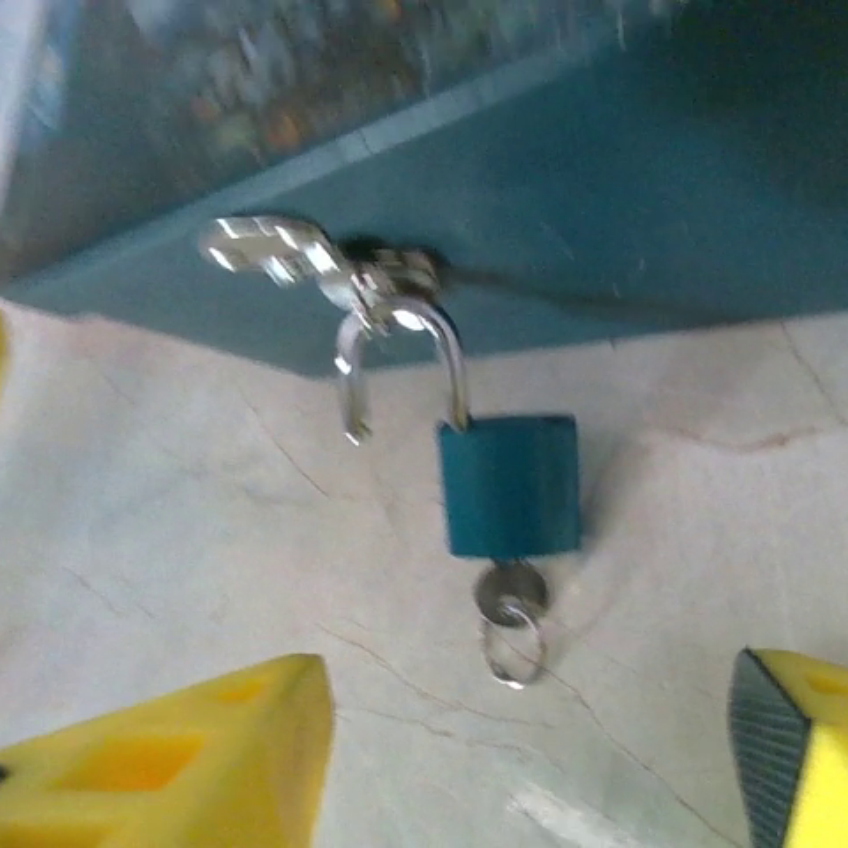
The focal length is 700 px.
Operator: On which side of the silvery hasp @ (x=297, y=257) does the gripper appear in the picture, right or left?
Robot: right
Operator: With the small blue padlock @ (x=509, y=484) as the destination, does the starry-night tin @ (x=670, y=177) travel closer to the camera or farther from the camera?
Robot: farther
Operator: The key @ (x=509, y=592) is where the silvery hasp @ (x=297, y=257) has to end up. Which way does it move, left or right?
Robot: right
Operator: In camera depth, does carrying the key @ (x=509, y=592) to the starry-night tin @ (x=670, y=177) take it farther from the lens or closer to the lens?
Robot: closer
